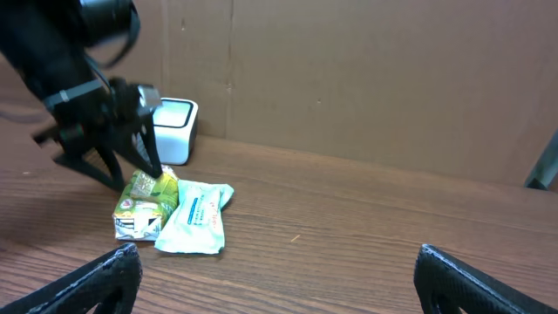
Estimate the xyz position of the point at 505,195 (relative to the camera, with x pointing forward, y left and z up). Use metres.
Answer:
(0.571, -0.466, -0.081)

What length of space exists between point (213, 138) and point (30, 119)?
0.39m

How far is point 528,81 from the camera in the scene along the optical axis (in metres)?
0.53

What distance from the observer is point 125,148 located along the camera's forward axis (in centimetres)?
29.2

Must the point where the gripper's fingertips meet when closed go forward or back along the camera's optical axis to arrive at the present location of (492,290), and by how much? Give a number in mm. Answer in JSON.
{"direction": "back", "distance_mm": 32}

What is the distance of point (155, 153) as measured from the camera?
33.9 cm

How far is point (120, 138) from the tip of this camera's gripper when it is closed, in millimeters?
258

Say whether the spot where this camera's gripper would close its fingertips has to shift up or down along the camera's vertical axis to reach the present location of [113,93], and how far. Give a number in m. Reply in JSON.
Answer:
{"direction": "up", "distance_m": 0.104}

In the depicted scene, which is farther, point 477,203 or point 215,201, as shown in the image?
point 477,203

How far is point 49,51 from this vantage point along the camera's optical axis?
0.849ft

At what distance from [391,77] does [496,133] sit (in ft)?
0.83

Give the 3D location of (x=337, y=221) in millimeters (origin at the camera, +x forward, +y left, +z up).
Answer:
(421, -91, -98)

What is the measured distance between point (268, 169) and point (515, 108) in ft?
1.65

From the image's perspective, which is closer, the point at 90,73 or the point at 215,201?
the point at 90,73

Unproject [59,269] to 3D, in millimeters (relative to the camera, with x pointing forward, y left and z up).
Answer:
(289, 224, -117)

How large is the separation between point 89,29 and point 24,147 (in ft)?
1.19

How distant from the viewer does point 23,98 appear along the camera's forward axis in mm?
672

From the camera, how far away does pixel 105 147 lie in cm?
34.0

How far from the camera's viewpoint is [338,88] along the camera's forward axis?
1.894 feet

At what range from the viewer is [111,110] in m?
0.29

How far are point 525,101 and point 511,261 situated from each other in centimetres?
33.7

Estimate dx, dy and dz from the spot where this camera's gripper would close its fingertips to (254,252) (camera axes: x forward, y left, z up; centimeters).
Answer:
(25.0, 2.7, -8.3)

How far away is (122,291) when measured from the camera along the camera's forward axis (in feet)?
0.28

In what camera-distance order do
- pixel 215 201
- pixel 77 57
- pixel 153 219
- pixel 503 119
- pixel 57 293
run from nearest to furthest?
pixel 57 293
pixel 77 57
pixel 153 219
pixel 215 201
pixel 503 119

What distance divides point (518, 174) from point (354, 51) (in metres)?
0.45

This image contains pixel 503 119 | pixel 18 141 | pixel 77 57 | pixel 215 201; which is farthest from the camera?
pixel 503 119

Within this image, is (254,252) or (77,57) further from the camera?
(254,252)
